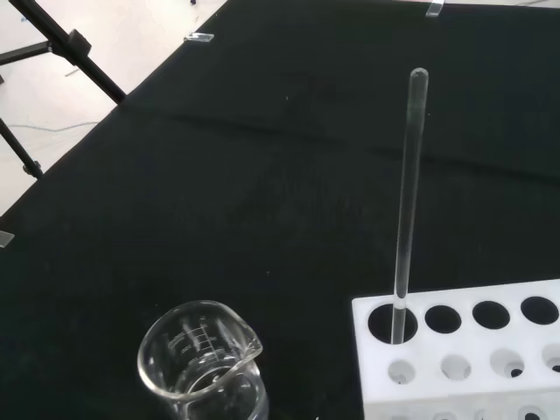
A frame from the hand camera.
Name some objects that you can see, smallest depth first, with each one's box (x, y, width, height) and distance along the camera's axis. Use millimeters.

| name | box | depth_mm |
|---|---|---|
| glass stirring rod | [391, 68, 38, 276] | 243 |
| clear glass beaker | [137, 301, 132, 119] | 393 |
| black tripod | [0, 0, 126, 178] | 706 |

